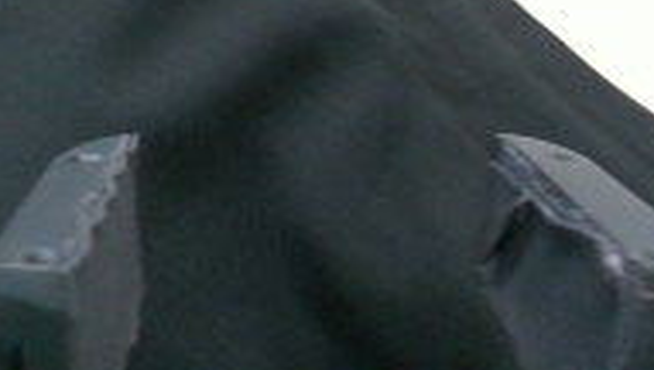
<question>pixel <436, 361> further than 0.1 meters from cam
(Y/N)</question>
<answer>Y</answer>
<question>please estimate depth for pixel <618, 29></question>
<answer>Roughly 0.209 meters</answer>
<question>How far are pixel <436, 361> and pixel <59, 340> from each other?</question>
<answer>Roughly 0.116 meters</answer>
